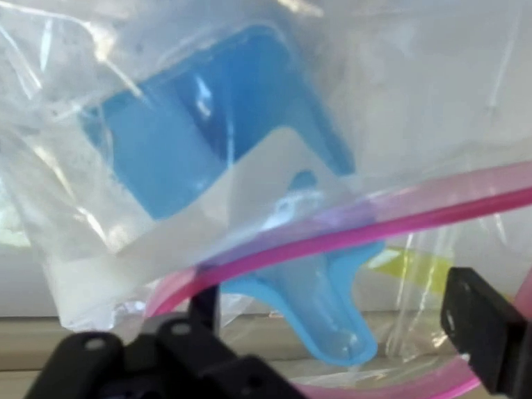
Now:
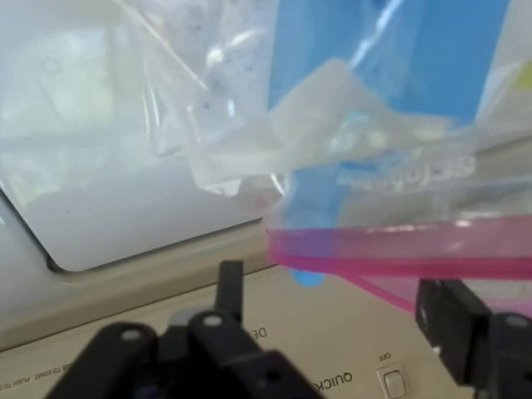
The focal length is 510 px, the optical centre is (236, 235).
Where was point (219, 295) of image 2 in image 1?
on the gripper
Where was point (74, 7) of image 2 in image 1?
out of view
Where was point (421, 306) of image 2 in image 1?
on the gripper
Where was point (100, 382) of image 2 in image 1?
on the gripper
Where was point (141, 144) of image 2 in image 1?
out of view
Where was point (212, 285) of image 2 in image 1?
[25, 370]
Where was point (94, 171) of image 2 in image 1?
out of view
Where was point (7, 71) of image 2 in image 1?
out of view
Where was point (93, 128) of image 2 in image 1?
out of view
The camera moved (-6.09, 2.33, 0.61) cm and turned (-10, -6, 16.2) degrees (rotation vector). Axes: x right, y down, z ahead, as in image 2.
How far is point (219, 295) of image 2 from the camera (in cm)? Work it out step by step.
Same point in image 1: it moves with the camera, so can't triangulate
Depth by eye ≈ 13.7 cm
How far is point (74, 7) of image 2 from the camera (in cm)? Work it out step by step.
Same point in image 1: out of view, so can't triangulate
Depth by eye ≈ 18.5 cm
